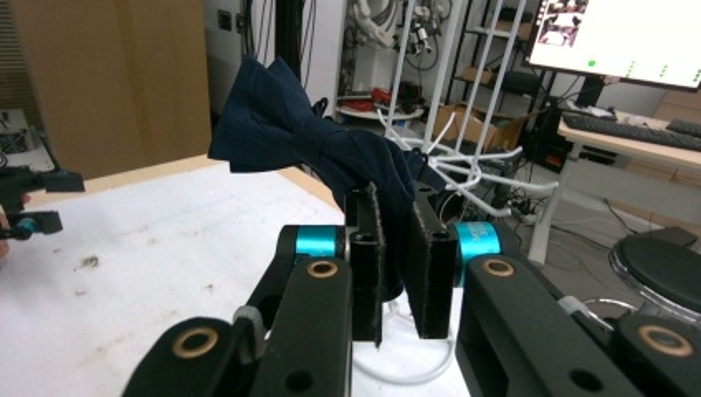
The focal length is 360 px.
Find how much deeper the spot at (57, 80) is than the spot at (136, 247) in this image. Roughly is fine. Reply in plain English.
Answer:
Compared with the spot at (136, 247), the spot at (57, 80) is farther from the lens by 1.1 metres.
Guess how far the spot at (207, 45) is from the lens. Roughly is fine. Reply in plain English.
Answer:
From the look of it, the spot at (207, 45) is 2.4 metres from the camera.
Give the depth of the spot at (561, 258) relative to the camera. Roughly is fine. Reply in plain English.
Answer:
The depth of the spot at (561, 258) is 1.7 metres.
Find the depth of the spot at (42, 114). Roughly is fine. Reply in plain English.
Answer:
The picture puts the spot at (42, 114) at a depth of 1.6 metres.
how far away is the spot at (581, 239) from the camera in this shot
Roughly is fine. Reply in plain English.
Answer:
The spot at (581, 239) lies at roughly 1.9 metres from the camera.
distance from the spot at (190, 25) to the spot at (561, 258)? Roughly is fine. Reply in plain English.
Answer:
Measured point to point, the spot at (190, 25) and the spot at (561, 258) are 2.2 metres apart.
